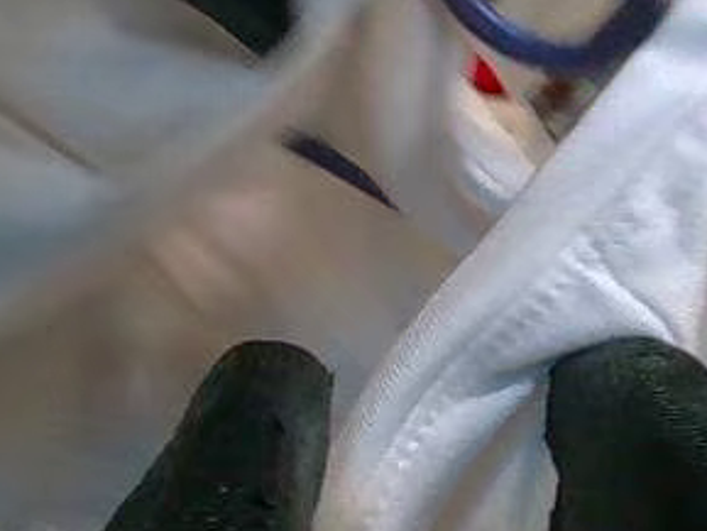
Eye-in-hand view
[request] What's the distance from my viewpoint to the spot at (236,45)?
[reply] About 16 centimeters
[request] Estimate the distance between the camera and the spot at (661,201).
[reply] About 9 centimeters
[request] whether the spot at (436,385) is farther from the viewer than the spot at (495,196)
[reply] No
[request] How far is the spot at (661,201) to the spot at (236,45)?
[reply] About 9 centimeters
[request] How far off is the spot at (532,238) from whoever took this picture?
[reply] About 10 centimeters
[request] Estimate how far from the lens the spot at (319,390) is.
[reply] About 9 centimeters
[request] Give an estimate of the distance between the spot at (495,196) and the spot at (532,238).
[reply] About 4 centimeters
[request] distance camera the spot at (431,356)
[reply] About 10 centimeters
